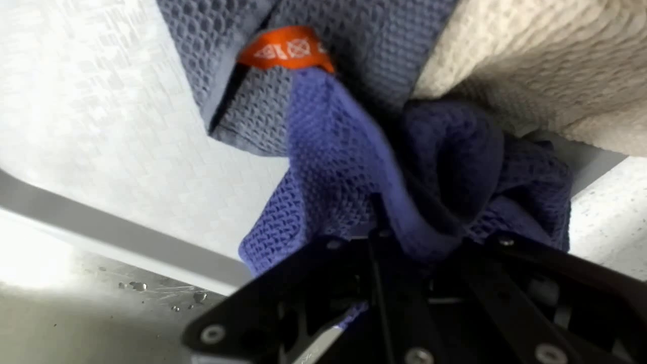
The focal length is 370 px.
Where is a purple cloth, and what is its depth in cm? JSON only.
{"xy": [333, 146], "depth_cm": 14.1}
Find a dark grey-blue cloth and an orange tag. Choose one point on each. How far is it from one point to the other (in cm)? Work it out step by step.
Dark grey-blue cloth: pixel (374, 40), depth ≈ 12.3 cm
Orange tag: pixel (289, 49), depth ≈ 12.9 cm
Difference across the image ≈ 2.9 cm
Depth difference = 12.9 - 12.3 = 0.6 cm
Total distance = sqrt(difference across the image^2 + depth difference^2) = sqrt(2.9^2 + 0.6^2) = 3.0 cm
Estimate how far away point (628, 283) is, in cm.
9.6
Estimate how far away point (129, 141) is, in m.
0.189
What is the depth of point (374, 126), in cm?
12.4
